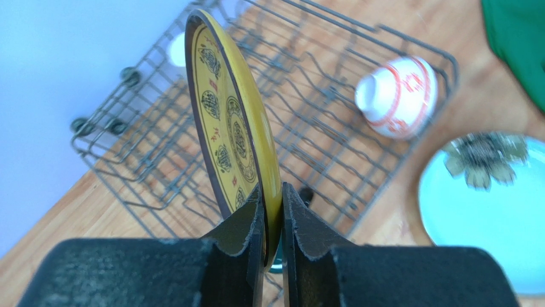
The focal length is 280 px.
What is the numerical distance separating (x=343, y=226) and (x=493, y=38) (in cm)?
38.0

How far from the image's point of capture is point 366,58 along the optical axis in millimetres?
482

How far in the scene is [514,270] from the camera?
325 mm

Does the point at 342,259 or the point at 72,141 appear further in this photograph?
the point at 72,141

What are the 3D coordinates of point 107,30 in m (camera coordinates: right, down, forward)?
(-0.264, -0.196, 0.428)

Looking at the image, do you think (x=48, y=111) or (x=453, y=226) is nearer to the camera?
(x=453, y=226)

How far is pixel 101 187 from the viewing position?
0.533 metres

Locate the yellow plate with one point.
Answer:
(233, 121)

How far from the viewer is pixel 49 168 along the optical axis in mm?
496

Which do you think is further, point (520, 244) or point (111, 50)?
point (111, 50)

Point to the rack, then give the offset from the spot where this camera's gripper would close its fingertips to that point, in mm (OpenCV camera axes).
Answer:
(387, 166), offset (169, -3, 266)

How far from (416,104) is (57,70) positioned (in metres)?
0.512

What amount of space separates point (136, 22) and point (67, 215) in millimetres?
385

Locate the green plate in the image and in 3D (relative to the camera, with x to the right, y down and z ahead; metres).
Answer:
(486,211), at (0.274, 0.072, 0.356)

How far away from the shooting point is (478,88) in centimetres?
42.1

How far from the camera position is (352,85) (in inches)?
18.64

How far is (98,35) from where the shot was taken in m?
0.422

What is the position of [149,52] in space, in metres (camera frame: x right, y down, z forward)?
(-0.221, -0.181, 0.480)

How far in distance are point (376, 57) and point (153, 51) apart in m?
0.398

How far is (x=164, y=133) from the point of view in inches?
21.11
